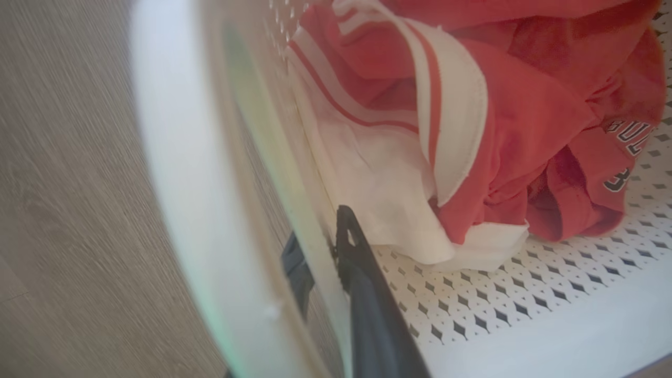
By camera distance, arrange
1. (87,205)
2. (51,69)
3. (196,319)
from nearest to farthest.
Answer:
(51,69) < (87,205) < (196,319)

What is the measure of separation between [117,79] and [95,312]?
27.4 cm

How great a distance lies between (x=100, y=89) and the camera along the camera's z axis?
0.737 ft

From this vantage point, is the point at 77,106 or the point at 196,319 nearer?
the point at 77,106

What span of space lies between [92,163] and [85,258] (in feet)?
0.37

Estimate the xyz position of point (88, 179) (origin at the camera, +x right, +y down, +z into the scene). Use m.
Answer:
(-0.245, -0.001, 0.248)

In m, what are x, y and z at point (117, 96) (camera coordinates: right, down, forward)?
(-0.198, -0.076, 0.228)

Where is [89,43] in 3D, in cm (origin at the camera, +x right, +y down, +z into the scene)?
(-21.5, -12.0, 21.4)

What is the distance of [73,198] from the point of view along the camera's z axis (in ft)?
0.83

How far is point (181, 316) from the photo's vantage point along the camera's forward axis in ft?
0.99

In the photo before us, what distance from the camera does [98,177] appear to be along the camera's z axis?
248mm

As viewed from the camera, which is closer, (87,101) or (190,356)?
(87,101)

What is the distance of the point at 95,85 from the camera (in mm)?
224

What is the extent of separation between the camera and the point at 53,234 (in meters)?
0.26

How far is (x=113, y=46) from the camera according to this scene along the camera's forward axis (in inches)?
8.49

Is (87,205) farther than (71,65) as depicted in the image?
Yes

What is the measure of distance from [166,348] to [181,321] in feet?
0.17

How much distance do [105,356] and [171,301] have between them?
0.438 ft

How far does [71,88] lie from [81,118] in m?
0.03

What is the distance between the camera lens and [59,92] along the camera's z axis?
223 mm

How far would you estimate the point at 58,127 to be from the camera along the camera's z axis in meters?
0.23

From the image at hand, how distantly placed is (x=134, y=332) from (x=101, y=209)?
0.16 m

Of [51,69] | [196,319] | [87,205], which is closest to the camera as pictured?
[51,69]
